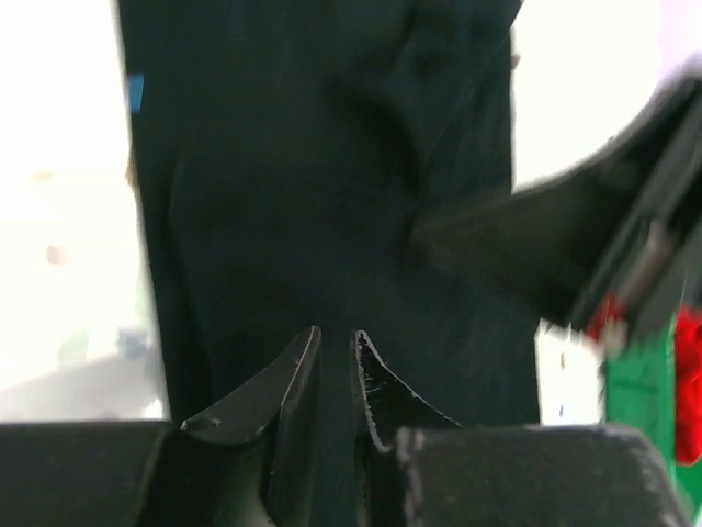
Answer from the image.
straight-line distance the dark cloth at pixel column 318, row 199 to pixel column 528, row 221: 9 centimetres
